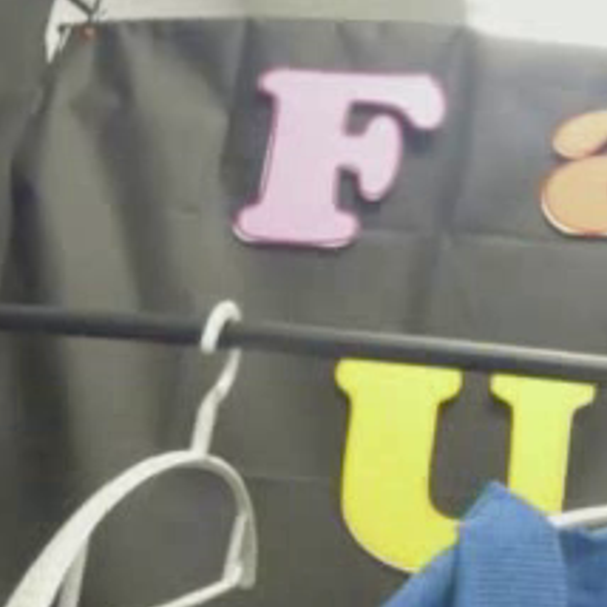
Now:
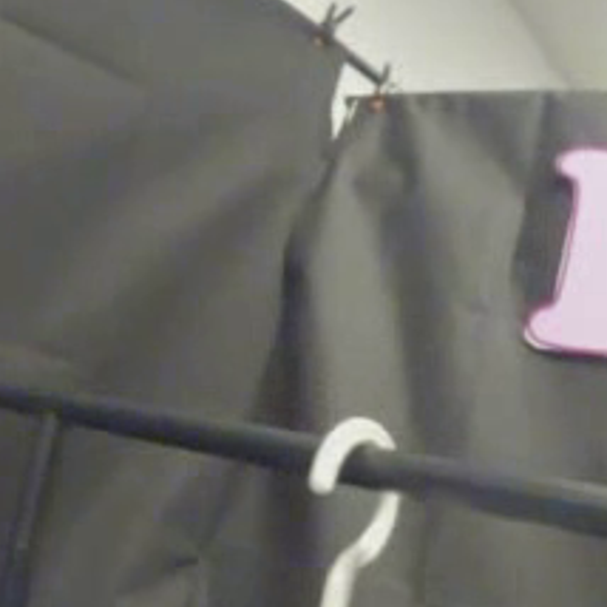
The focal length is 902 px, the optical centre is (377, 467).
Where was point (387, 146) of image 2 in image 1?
[100, 69]
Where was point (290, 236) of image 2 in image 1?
[16, 155]
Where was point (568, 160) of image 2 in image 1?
[269, 79]
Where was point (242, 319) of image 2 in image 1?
out of view
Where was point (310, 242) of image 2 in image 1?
[35, 159]
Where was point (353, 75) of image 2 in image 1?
[65, 4]
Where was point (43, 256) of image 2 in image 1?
out of view
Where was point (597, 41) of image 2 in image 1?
out of view
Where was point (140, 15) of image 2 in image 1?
out of view
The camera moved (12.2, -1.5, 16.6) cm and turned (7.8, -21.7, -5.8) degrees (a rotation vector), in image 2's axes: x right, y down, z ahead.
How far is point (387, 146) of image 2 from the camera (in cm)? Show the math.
In image 1: (100, 69)
Lens distortion: too large to triangulate
Depth by eye ≈ 133.1 cm
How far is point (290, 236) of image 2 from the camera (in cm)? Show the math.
In image 1: (16, 155)
Lens distortion: too large to triangulate
Depth by eye ≈ 129.1 cm
